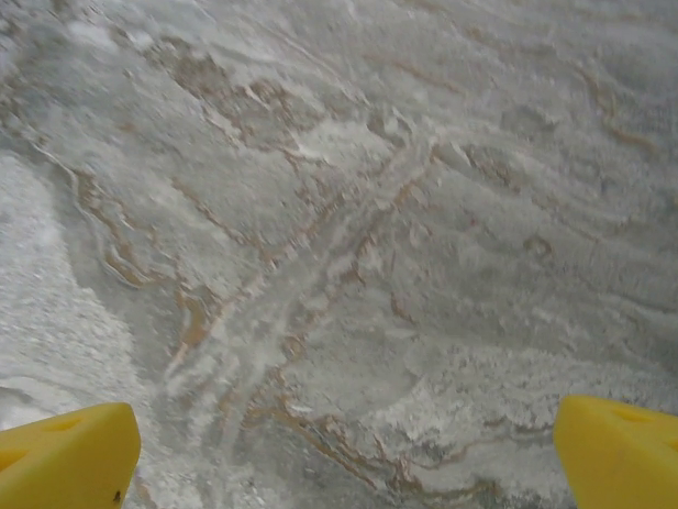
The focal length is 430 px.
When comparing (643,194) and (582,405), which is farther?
(643,194)

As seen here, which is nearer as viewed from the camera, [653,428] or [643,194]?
[653,428]

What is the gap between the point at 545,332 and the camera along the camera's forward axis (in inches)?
8.17

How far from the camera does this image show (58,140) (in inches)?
9.61

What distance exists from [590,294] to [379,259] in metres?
0.108

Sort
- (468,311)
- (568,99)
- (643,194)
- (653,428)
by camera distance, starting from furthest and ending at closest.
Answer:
1. (568,99)
2. (643,194)
3. (468,311)
4. (653,428)

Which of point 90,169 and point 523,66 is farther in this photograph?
point 523,66

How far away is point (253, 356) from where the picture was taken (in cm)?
20.4

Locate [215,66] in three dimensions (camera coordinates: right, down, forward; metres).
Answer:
(-0.075, -0.115, 0.262)

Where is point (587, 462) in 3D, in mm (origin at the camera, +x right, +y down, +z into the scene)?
(48, 40, 82)

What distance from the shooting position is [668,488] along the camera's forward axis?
0.062 metres

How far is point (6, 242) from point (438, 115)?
24.5 cm

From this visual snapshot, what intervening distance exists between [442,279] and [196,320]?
0.124m

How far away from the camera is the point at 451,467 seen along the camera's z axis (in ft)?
0.615

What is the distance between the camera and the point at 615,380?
0.200 m

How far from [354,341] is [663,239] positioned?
6.80 inches

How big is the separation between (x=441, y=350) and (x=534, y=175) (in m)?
0.112

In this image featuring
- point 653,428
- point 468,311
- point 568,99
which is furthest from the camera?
point 568,99

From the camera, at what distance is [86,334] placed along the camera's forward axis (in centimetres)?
20.7

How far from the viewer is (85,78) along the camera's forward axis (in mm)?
259

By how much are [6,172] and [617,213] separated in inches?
13.22

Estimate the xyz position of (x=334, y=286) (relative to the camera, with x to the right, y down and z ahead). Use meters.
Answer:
(-0.002, 0.016, 0.215)

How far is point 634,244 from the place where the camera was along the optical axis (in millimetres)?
223
